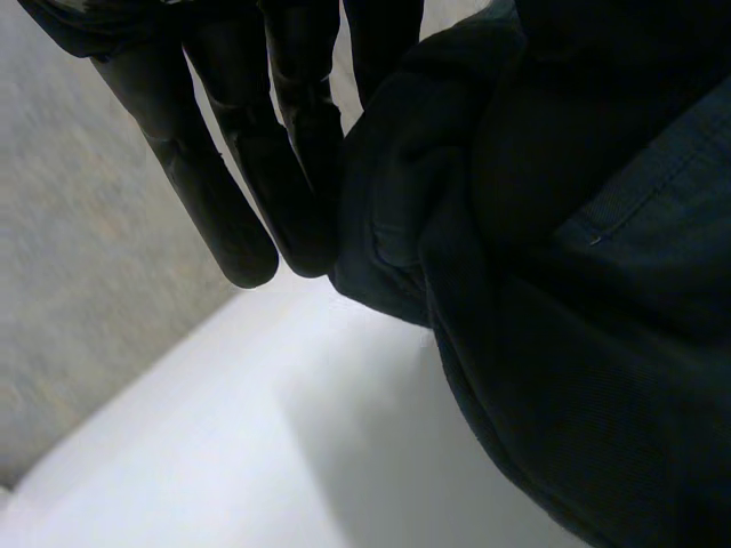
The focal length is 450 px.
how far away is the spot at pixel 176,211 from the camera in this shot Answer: roughly 19 inches
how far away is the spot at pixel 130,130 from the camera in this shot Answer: roughly 17 inches
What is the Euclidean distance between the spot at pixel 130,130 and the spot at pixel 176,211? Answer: roughly 3 inches
